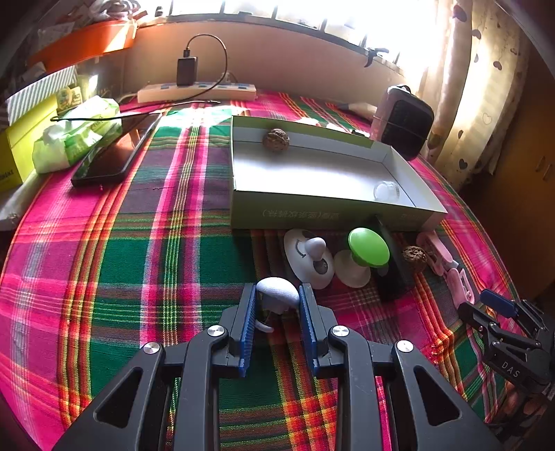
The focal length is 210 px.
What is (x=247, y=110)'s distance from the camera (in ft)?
1.068

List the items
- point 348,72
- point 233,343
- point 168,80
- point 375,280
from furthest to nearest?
point 348,72
point 168,80
point 375,280
point 233,343

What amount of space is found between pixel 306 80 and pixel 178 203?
0.550 meters

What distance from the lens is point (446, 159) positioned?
2.271ft

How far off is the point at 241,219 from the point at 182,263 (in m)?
0.051

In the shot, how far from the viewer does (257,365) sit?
0.101 m

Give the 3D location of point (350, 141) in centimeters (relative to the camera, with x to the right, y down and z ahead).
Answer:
(10.2, -13.2, 26.6)

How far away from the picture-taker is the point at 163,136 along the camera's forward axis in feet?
0.737

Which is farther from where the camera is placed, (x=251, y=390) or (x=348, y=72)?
(x=348, y=72)

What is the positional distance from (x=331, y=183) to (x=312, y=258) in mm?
124

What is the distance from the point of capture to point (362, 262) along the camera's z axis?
0.129 m

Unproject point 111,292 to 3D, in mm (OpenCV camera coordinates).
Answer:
(-106, 36, 103)

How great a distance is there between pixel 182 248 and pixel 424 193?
0.916ft

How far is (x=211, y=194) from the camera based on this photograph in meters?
0.174

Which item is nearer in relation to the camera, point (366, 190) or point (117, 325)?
point (117, 325)

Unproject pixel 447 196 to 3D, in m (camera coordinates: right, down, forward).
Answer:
(0.341, -0.078, 0.323)

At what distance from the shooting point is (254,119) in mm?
223

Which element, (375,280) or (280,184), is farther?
(280,184)

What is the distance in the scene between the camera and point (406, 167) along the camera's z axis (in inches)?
9.90

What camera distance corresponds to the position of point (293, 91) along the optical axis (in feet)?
1.663

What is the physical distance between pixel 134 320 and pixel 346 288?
0.142 metres

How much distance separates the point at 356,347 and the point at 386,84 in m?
0.768

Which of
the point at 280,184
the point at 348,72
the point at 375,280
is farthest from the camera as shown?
the point at 348,72
